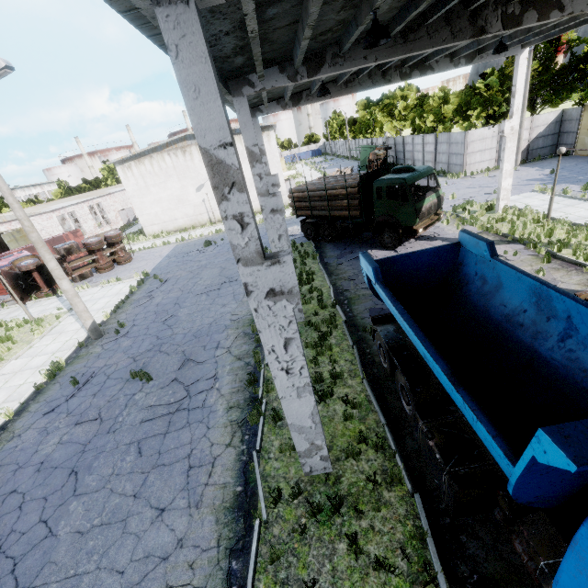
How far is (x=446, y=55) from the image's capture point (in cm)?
1373

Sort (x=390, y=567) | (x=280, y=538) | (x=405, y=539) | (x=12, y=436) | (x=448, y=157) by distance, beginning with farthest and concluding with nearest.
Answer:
1. (x=448, y=157)
2. (x=12, y=436)
3. (x=280, y=538)
4. (x=405, y=539)
5. (x=390, y=567)

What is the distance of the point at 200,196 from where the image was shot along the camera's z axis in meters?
31.4

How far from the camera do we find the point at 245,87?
805cm

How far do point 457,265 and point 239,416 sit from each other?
7202 mm

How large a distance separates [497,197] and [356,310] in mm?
12647

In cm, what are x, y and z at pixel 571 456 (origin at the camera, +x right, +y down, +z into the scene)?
(207, 121, 220)

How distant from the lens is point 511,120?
15.1 m

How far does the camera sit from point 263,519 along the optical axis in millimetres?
5539

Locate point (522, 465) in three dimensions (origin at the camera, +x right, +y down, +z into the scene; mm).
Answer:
(2148, 1612, 2766)

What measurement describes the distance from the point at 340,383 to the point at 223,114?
7.09 m

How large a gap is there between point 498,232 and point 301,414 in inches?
582

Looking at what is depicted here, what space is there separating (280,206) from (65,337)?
13.2 m

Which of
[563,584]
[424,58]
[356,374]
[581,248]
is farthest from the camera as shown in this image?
[424,58]

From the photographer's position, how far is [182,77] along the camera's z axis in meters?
3.05

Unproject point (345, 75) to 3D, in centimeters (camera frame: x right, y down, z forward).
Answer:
(213, -896, 1207)

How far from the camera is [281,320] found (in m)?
4.45

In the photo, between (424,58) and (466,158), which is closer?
(424,58)

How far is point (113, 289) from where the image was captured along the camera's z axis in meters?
19.8

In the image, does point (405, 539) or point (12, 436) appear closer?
point (405, 539)

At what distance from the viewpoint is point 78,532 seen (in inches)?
244

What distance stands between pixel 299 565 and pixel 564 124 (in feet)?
123

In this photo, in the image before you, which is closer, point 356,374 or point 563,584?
point 563,584
